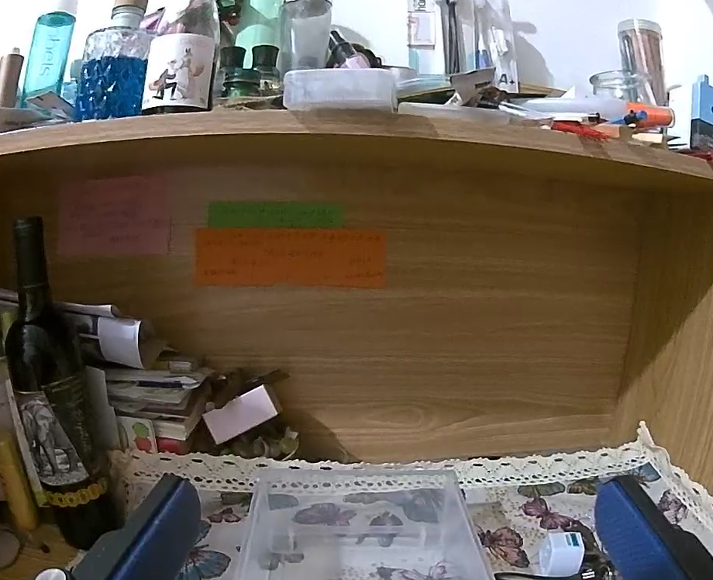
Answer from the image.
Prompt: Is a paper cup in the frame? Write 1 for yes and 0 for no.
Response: 0

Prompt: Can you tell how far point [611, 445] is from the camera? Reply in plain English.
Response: The depth of point [611, 445] is 21.4 inches.

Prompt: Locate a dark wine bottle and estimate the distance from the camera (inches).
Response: [50, 402], 12.4 inches

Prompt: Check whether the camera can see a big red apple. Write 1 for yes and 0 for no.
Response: 0

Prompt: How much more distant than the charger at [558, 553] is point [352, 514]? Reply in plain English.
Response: Point [352, 514] sits deeper in the scene than the charger at [558, 553], by 3.8 inches.

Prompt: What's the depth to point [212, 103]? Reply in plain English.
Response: Relative to the camera, point [212, 103] sits at a depth of 12.5 inches.

